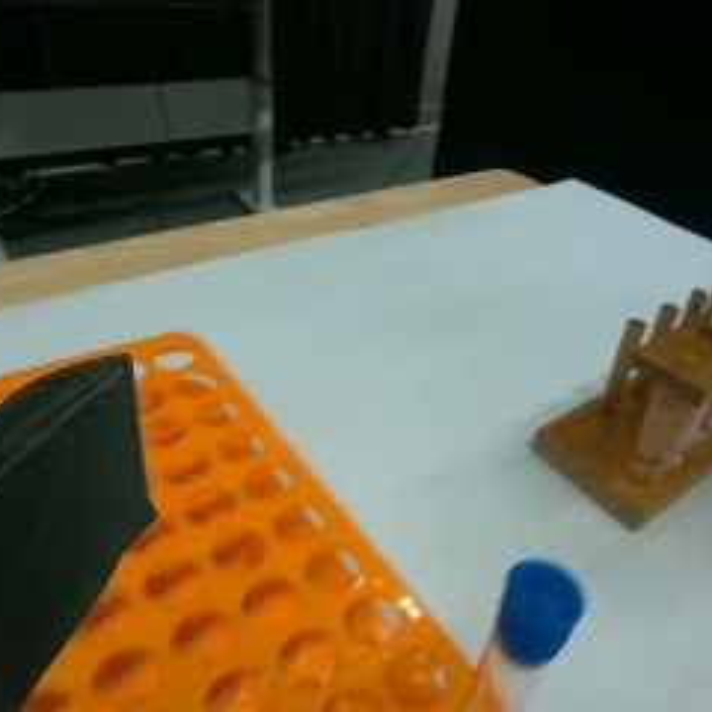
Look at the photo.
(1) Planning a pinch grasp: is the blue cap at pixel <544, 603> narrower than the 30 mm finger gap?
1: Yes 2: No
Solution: 1
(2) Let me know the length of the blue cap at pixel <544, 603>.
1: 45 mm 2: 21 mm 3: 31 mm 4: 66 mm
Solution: 2
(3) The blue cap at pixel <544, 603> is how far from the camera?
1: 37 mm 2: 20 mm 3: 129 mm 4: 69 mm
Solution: 3
